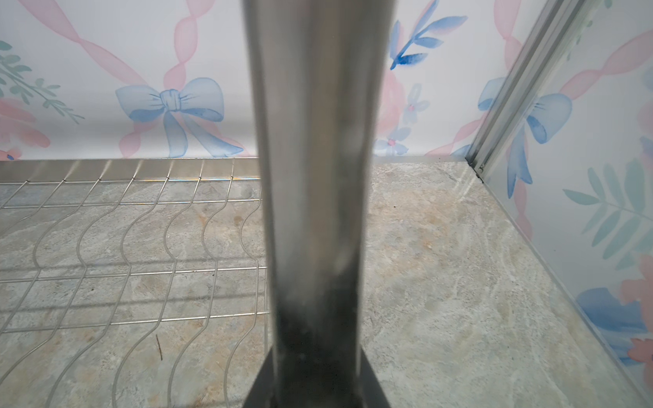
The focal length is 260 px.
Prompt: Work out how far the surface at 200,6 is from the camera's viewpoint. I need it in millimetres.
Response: 302 millimetres.

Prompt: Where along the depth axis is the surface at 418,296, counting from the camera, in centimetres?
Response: 28.4 centimetres.

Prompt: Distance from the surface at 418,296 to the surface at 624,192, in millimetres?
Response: 250 millimetres.

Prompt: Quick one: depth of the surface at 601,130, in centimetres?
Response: 31.8 centimetres.

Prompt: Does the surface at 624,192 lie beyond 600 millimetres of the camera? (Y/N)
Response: N.

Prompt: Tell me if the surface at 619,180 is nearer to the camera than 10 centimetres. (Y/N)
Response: N.

